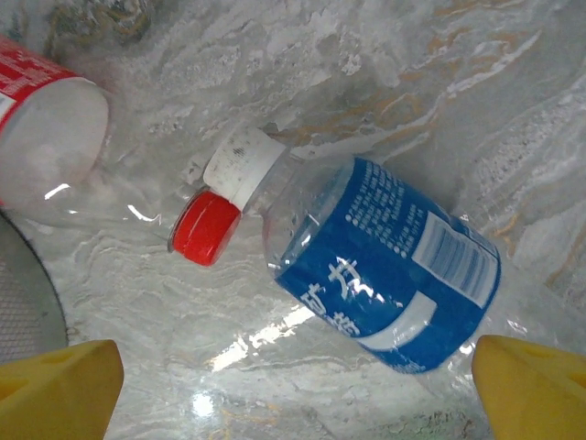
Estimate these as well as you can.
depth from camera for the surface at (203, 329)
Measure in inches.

8.1 inches

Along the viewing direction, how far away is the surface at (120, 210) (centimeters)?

19.1 centimeters

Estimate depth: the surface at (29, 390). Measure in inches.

2.6 inches

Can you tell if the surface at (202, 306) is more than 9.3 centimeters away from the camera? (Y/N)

Y

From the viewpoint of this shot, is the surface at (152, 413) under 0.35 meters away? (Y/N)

Y

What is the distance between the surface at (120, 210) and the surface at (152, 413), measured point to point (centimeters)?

13.8 centimeters

